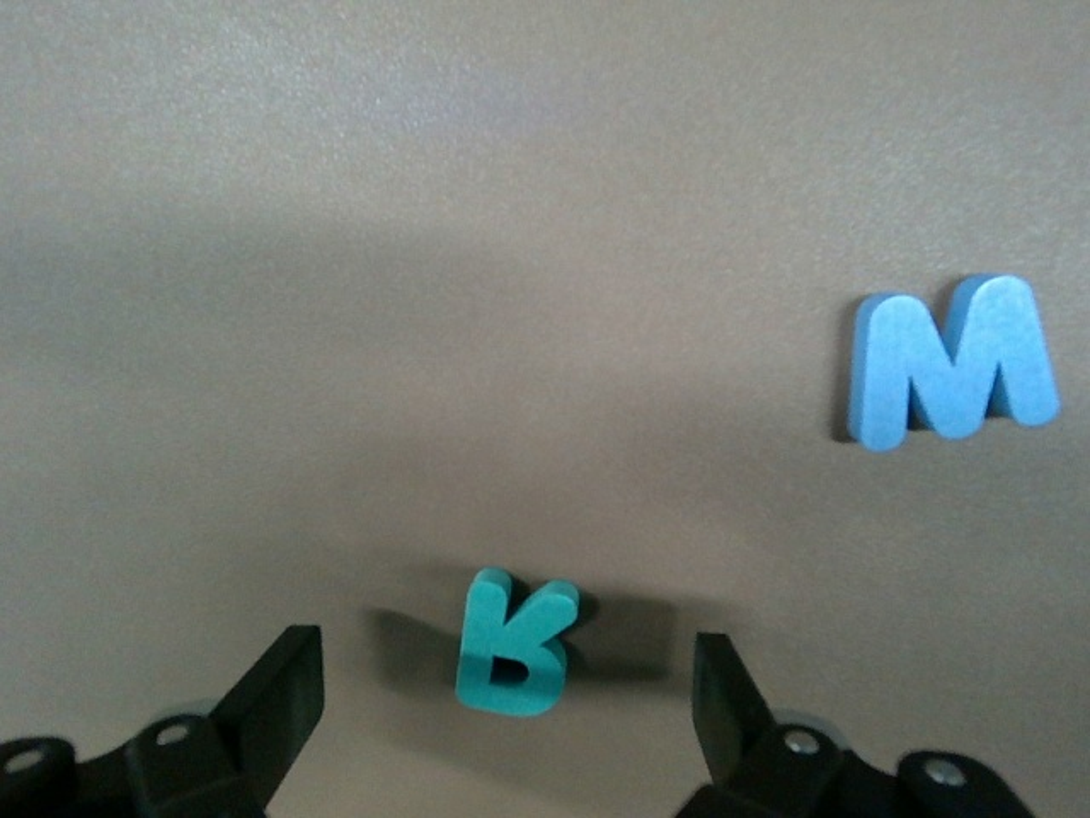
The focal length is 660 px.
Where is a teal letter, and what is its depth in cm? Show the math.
Pixel: (513, 643)
Edges: (461, 634), (565, 653)
Apparent size = sqrt((565 - 461)**2 + (653 - 634)**2) = 106 px
Actual size ~ 2.4 cm
Distance from the camera = focal length * actual size / apparent size = 660 * 2.4 / 106 = 14.9 cm
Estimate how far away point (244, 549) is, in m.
0.16
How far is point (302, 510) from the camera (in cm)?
15.5
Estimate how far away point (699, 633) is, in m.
0.15
